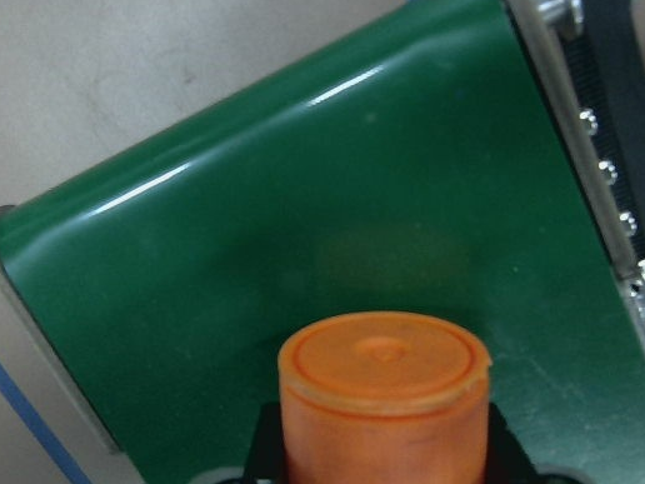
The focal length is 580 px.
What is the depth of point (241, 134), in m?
0.14
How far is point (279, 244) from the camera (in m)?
0.15
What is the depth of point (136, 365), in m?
0.17
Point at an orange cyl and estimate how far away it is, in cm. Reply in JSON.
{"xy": [383, 390], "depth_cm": 11.6}
